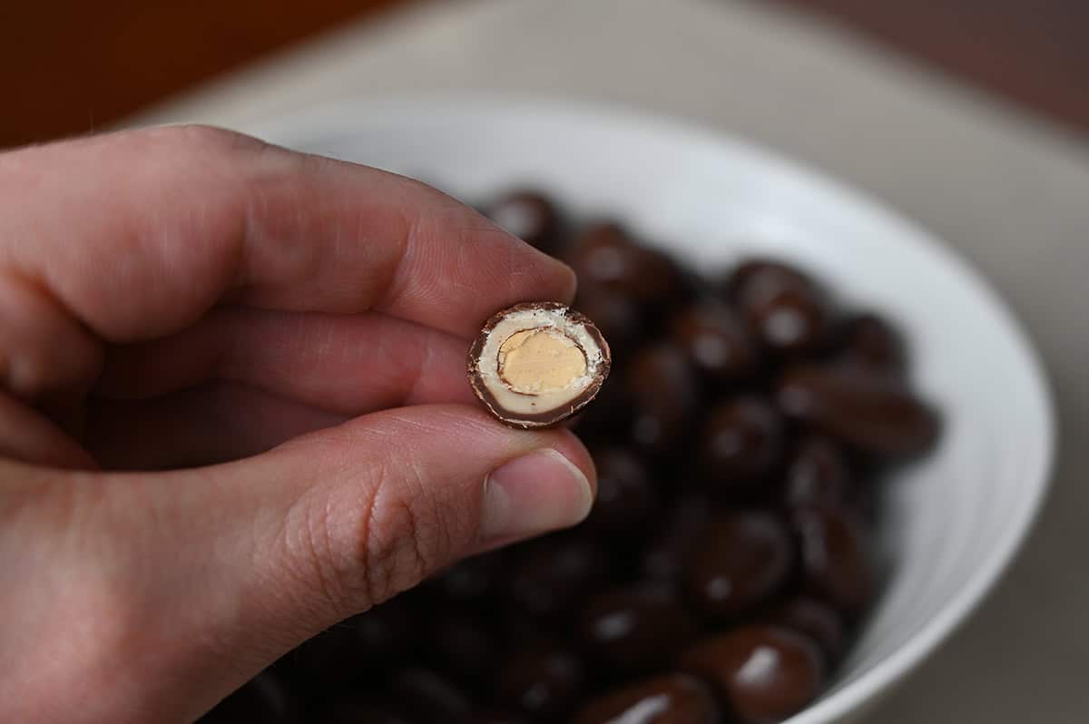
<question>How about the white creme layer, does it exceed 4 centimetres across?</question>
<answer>nope</answer>
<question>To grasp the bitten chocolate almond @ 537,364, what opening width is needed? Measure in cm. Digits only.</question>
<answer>1.7</answer>
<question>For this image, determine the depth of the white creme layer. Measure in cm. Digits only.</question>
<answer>20.1</answer>
